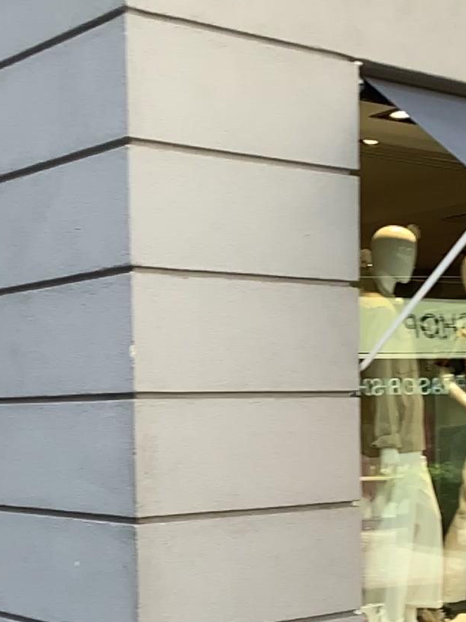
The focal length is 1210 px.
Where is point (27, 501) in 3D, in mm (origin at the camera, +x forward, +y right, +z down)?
(4339, -741, 684)

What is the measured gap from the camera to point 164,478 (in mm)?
3926

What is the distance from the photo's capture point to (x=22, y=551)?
14.4 feet

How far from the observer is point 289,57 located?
4.38 meters

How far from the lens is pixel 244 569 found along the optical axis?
4087mm

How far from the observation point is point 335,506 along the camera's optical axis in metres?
4.36

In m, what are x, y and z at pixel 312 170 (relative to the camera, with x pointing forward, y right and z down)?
(4.40, 0.28, -0.49)

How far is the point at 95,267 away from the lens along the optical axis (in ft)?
13.1

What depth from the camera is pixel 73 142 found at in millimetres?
4141

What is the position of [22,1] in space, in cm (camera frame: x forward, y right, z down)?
(445, -75, -109)

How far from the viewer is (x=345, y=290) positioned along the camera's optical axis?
4.45 m

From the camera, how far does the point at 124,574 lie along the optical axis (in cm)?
387
